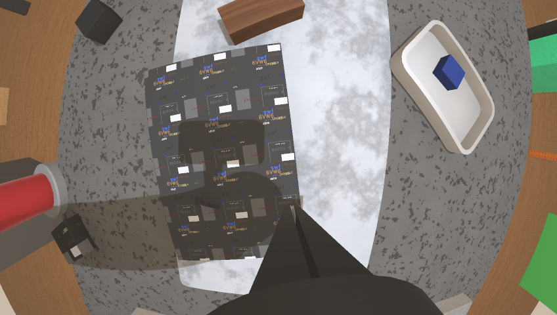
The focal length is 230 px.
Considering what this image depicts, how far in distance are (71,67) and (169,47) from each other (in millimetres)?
179

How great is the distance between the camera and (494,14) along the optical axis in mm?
202

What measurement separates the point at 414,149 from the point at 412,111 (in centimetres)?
4.4

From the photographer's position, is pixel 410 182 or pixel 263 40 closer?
pixel 263 40

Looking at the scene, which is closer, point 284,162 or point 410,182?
point 284,162

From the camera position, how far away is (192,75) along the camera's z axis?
0.20 meters

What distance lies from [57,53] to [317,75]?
177.8 cm

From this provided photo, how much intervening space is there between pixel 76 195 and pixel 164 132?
0.21 meters

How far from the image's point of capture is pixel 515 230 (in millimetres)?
1064

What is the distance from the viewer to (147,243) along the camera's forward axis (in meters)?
0.25

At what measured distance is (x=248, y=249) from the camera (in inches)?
8.88

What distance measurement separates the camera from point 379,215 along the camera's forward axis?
0.802 ft

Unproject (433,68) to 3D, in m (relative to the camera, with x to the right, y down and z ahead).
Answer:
(0.186, -0.107, 0.216)

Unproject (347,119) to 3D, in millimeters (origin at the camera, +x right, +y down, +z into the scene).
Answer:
(71, -39, 228)

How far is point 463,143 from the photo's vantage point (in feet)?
0.73

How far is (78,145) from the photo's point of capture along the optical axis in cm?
23.4
